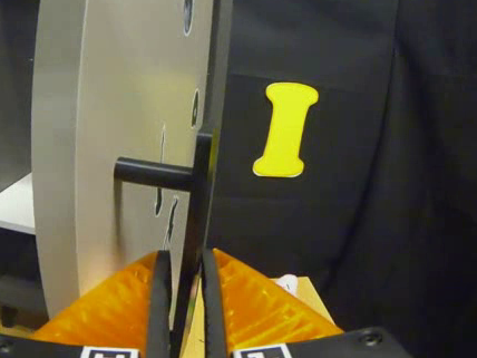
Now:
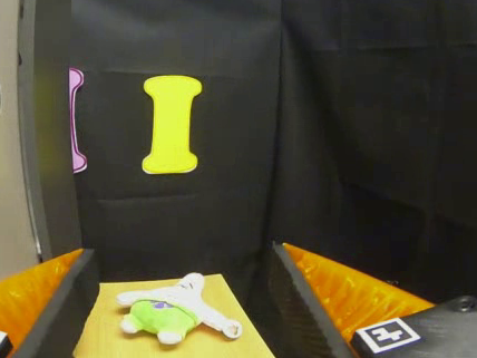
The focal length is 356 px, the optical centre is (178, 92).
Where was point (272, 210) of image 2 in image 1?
[361, 219]
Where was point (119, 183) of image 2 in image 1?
[231, 182]
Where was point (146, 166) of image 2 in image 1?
[256, 168]
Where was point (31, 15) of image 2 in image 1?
[228, 27]
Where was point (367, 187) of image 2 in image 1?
[457, 208]
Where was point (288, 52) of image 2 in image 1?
[398, 70]
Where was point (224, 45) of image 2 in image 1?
[341, 57]
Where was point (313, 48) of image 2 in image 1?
[425, 69]
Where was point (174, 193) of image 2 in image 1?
[278, 196]
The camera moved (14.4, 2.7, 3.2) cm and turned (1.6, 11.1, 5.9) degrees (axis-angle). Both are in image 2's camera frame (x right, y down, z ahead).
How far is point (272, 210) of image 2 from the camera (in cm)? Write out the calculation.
In image 1: (361, 219)
Lens distortion: too large to triangulate
Depth: about 106.0 cm
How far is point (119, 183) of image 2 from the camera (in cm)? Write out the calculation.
In image 1: (231, 182)
Lens distortion: too large to triangulate
Depth: about 94.0 cm
